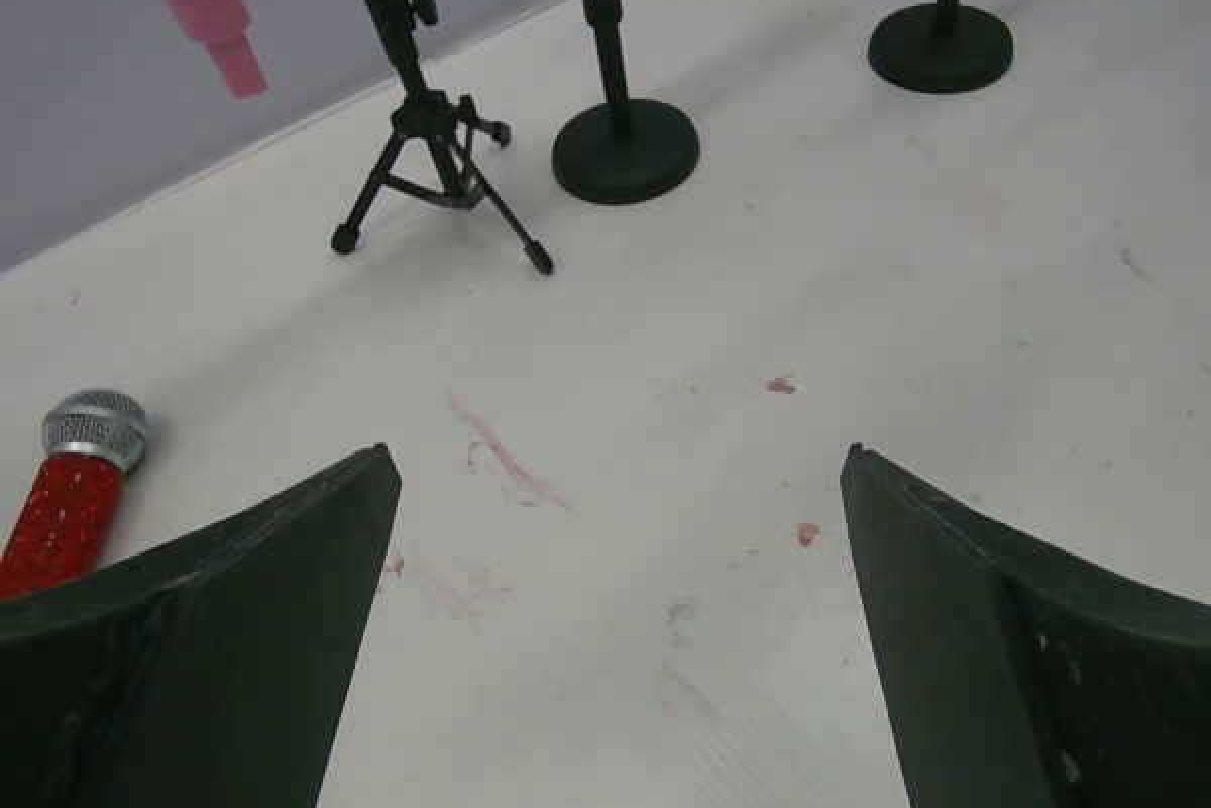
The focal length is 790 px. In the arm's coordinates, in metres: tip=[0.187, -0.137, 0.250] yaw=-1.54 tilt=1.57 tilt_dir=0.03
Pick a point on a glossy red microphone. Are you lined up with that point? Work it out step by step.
Glossy red microphone: pixel (95, 431)
Spot straight below the gripper: (706, 774)
Offset right in the image ≈ -0.326 m
Offset up in the image ≈ 0.169 m
Image right, in the arm's axes = (cos(yaw), sin(yaw)) = (cos(-1.54), sin(-1.54)) = (0.031, -1.000)
Image up, in the arm's axes = (-sin(yaw), cos(yaw)) = (1.000, 0.031)
Move = offset right × image right + offset up × image up = -0.326 × (0.031, -1.000) + 0.169 × (1.000, 0.031) = (0.159, 0.331) m
Goal = tip + move = (0.187, -0.137) + (0.159, 0.331) = (0.346, 0.194) m
Distance to move = √(0.159² + 0.331²) = 0.367 m
Lined up (within 0.02 m)? 0.367 ≥ 0.02, so no
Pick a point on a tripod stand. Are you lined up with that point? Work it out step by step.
Tripod stand: pixel (428, 118)
Spot straight below the gripper: (706, 774)
Offset right in the image ≈ -0.150 m
Offset up in the image ≈ 0.356 m
Image right, in the arm's axes = (cos(yaw), sin(yaw)) = (cos(-1.54), sin(-1.54)) = (0.031, -1.000)
Image up, in the arm's axes = (-sin(yaw), cos(yaw)) = (1.000, 0.031)
Move = offset right × image right + offset up × image up = -0.150 × (0.031, -1.000) + 0.356 × (1.000, 0.031) = (0.351, 0.161) m
Goal = tip + move = (0.187, -0.137) + (0.351, 0.161) = (0.538, 0.024) m
Distance to move = √(0.351² + 0.161²) = 0.386 m
Lined up (within 0.02 m)? 0.386 ≥ 0.02, so no
